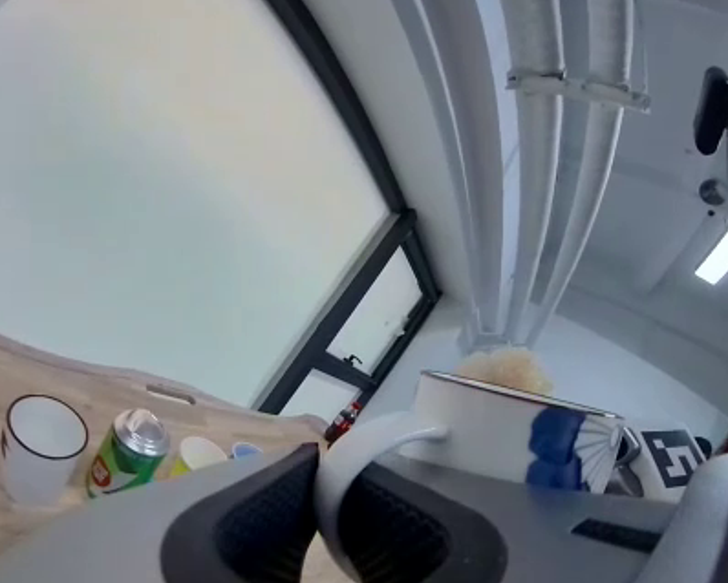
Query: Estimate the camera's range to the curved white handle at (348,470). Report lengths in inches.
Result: 3.3 inches
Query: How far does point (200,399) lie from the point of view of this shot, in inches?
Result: 20.6 inches
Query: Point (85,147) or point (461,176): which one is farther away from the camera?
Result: point (461,176)
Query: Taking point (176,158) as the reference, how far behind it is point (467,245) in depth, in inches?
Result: 29.2 inches
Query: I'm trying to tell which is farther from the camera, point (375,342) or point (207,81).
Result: point (375,342)
